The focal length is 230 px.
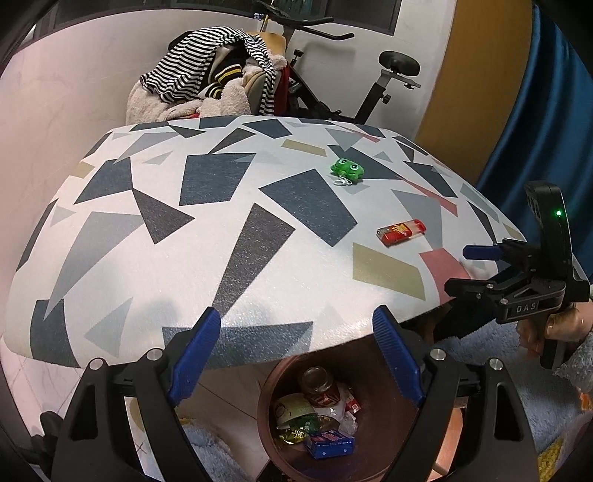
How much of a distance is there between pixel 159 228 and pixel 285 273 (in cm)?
14.5

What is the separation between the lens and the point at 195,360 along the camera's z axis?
0.254 feet

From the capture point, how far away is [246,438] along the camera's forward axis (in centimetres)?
42.9

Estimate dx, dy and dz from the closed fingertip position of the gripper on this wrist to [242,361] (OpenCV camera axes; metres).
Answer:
(-0.038, 0.050, 0.020)

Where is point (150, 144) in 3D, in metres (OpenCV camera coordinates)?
(-0.293, -0.206, 0.361)

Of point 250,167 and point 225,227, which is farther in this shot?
point 250,167

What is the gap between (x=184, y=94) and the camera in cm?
65.9

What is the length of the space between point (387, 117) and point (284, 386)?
140.5 cm

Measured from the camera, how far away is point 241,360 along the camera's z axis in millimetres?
151

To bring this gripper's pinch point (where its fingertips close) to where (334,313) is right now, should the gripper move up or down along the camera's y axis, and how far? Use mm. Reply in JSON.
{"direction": "down", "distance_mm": 22}

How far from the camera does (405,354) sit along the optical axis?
7.2cm

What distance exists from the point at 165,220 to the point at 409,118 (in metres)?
1.38

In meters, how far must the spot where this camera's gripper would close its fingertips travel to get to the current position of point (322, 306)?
0.06

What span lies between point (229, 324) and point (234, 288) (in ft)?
0.11

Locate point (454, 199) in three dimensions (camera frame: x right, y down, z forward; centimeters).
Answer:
(33.3, -9.8, 38.4)

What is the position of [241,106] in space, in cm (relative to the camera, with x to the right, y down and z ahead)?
(-16.9, -43.9, 60.8)

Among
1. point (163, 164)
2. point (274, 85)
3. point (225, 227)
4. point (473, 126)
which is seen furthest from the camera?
point (274, 85)

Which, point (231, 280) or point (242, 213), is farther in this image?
point (242, 213)

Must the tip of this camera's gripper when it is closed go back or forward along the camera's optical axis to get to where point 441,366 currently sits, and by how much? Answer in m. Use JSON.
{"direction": "back", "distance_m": 0.070}

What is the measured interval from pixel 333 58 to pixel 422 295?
145.7cm

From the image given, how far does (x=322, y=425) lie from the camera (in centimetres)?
35.5

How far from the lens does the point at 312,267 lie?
0.21 meters

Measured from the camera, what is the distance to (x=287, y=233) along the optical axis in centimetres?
23.9

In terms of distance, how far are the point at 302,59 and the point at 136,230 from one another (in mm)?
1503

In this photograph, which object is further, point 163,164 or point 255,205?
point 163,164

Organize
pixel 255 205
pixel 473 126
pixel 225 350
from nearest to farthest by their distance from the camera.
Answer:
pixel 225 350, pixel 255 205, pixel 473 126

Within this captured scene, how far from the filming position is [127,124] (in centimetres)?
67.0
